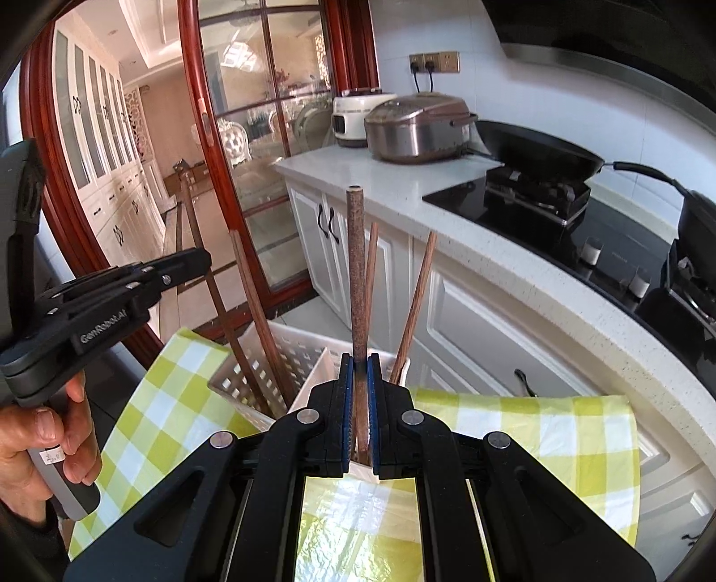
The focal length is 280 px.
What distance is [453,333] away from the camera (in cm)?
58.2

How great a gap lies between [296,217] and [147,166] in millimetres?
4126

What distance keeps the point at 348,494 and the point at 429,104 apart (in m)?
0.873

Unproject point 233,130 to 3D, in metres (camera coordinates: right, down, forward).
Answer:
(-0.554, -0.727, 0.958)

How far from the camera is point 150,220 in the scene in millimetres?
2188

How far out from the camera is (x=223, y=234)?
96.83 inches

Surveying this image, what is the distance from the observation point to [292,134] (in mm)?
1138

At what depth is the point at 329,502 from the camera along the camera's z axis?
23.9 cm

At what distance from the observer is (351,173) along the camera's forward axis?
0.735 meters

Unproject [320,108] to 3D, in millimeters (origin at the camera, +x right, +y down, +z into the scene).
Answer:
(-200, -938, 1143)

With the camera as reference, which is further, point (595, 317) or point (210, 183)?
point (210, 183)

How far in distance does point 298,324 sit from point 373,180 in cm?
95.7

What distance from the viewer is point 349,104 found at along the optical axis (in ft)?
2.861

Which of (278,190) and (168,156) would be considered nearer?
(278,190)

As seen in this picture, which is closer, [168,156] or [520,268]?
[520,268]

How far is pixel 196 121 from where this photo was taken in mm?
827

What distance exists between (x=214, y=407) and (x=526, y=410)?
42.6 centimetres

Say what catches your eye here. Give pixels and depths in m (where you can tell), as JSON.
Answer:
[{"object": "red-framed glass door", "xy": [251, 134]}, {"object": "counter", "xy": [403, 188], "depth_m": 0.603}, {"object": "black wok", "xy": [537, 152], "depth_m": 0.377}, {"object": "white slotted basket", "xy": [287, 354], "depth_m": 0.255}, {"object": "yellow checked cloth", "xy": [537, 430], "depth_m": 0.260}]
